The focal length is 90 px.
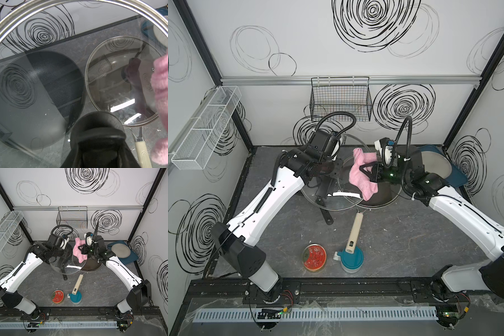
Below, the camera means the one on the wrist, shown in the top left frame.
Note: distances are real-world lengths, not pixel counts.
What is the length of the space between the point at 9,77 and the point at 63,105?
0.209 metres

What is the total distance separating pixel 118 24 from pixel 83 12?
0.196m

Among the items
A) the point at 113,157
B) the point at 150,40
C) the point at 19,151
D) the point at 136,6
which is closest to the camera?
the point at 113,157

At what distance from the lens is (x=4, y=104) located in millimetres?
375

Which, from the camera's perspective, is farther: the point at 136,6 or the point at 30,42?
the point at 30,42

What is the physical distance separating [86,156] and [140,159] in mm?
259

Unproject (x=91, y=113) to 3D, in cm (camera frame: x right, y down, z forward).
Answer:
(0.9, 3.0, 10.1)

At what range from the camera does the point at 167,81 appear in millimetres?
68

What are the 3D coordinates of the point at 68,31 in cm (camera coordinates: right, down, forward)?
(-7.3, -25.3, 50.5)

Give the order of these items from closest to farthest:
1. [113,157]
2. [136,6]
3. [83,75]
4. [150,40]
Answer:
[113,157] → [136,6] → [83,75] → [150,40]

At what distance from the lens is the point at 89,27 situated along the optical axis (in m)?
0.512

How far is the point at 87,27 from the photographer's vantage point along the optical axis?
20.18 inches

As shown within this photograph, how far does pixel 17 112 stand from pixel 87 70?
289mm

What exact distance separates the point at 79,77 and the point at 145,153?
0.985 ft

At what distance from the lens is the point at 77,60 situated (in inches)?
18.09

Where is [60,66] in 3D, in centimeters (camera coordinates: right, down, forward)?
(-9.2, -6.8, 40.6)

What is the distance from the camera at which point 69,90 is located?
15.86 inches

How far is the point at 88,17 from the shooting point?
46.6 centimetres

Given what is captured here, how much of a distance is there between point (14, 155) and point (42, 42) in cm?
45.6

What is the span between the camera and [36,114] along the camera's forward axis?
39.8 centimetres

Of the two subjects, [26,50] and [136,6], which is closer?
[136,6]

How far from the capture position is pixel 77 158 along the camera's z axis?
2.68 inches

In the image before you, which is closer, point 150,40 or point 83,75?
point 83,75
